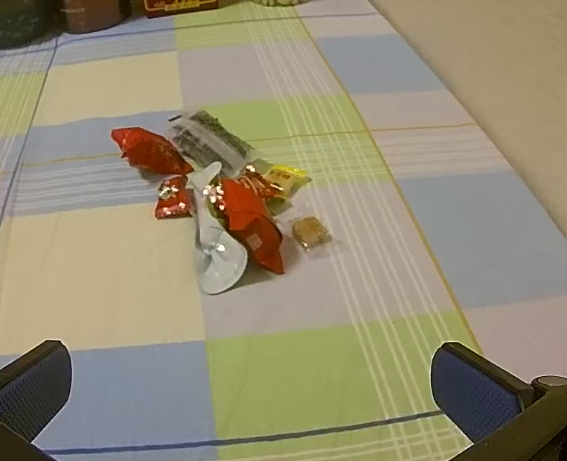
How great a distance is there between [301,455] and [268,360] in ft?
0.228

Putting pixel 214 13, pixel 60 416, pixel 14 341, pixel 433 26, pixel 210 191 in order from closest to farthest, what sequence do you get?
pixel 60 416, pixel 14 341, pixel 210 191, pixel 433 26, pixel 214 13

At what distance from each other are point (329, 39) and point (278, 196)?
32.1 centimetres

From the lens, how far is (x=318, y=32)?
700 millimetres

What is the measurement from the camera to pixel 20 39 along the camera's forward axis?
27.39 inches

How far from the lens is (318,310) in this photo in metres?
0.375

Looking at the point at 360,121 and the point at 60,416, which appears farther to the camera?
the point at 360,121

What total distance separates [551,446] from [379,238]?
14.00 inches

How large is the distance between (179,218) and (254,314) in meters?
0.116

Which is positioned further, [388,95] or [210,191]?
[388,95]

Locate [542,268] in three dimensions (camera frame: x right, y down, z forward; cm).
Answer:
(20.1, 3.0, 39.8)

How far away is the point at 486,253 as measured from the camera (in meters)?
0.412

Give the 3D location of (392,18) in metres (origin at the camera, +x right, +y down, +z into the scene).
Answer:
(0.155, -0.293, 0.726)

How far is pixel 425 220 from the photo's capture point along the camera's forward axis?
44.0cm

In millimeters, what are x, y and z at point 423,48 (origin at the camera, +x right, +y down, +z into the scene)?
(176, -224, 648)

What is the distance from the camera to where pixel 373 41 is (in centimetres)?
67.7

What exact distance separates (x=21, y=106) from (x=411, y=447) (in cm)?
54.3

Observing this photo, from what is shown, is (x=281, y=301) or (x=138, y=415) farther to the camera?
(x=281, y=301)

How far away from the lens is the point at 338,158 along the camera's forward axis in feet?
1.645

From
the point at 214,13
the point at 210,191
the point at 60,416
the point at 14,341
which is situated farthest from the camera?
the point at 214,13

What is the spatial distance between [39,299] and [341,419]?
23.3cm

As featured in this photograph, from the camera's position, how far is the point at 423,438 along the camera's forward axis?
1.000 feet

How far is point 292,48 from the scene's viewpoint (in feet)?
2.181
